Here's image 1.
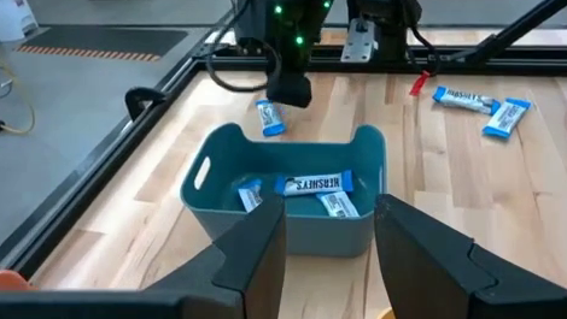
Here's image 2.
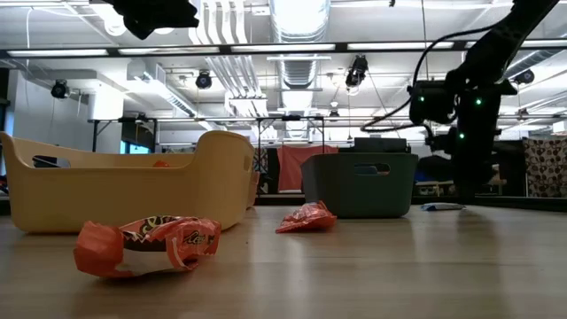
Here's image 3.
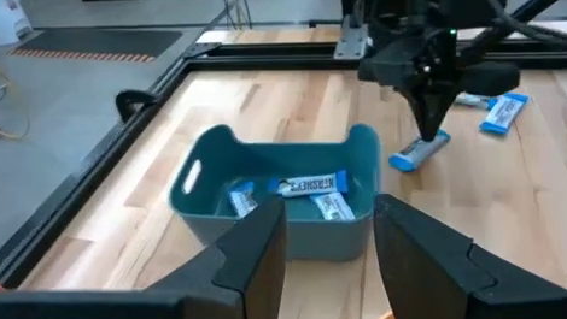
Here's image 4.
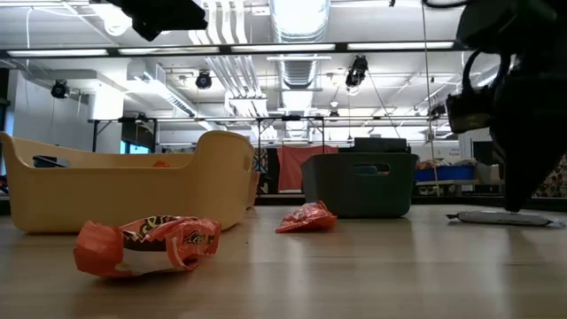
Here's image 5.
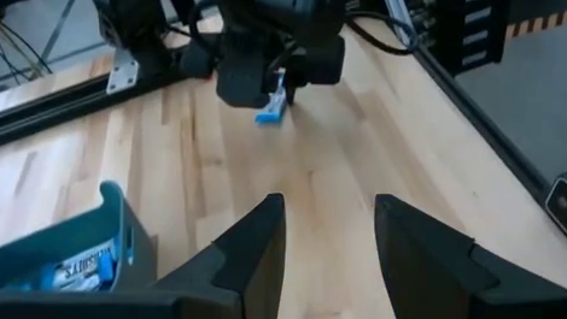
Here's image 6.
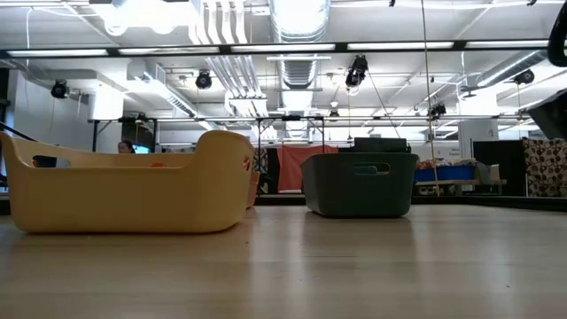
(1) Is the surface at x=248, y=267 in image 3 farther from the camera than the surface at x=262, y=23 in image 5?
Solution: no
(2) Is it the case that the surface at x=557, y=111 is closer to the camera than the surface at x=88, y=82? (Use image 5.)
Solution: no
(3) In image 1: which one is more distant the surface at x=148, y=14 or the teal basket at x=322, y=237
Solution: the surface at x=148, y=14
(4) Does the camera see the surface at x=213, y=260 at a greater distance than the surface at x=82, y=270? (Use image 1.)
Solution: no
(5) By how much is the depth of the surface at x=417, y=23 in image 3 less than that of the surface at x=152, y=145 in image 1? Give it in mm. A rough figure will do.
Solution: 166 millimeters
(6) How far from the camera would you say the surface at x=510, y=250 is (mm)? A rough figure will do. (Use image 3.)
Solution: 376 millimeters
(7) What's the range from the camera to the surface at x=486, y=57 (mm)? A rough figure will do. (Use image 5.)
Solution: 693 millimeters
